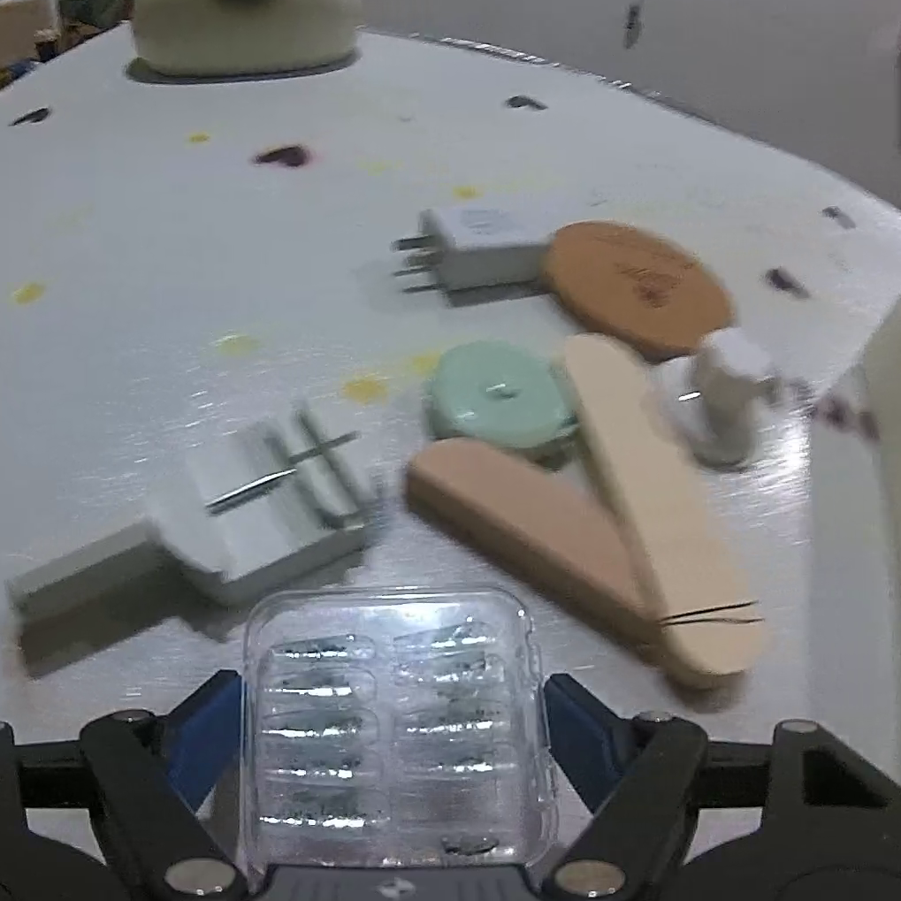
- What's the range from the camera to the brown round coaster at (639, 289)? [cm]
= 26.8
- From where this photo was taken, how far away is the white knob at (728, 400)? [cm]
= 21.8
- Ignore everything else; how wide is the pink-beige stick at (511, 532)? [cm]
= 3.2
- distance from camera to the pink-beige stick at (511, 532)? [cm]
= 18.8
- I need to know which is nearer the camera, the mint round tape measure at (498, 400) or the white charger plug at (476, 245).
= mint round tape measure
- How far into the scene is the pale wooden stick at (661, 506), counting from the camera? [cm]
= 19.7
